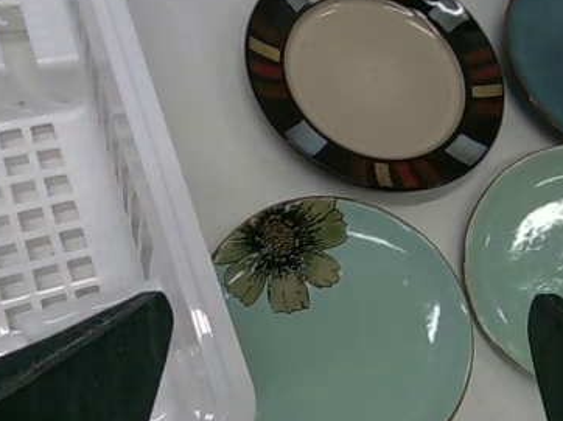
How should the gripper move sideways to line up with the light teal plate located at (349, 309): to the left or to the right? left
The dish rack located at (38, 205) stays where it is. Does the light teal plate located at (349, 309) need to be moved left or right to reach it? left
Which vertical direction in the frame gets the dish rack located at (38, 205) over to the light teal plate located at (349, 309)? down
